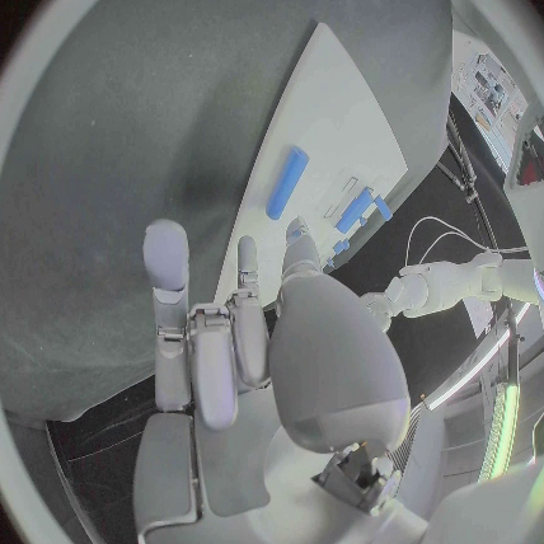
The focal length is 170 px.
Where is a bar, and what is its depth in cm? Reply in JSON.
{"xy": [289, 183], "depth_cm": 11.5}
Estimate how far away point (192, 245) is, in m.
0.129
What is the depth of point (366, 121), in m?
0.122
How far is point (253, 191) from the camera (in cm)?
11.9
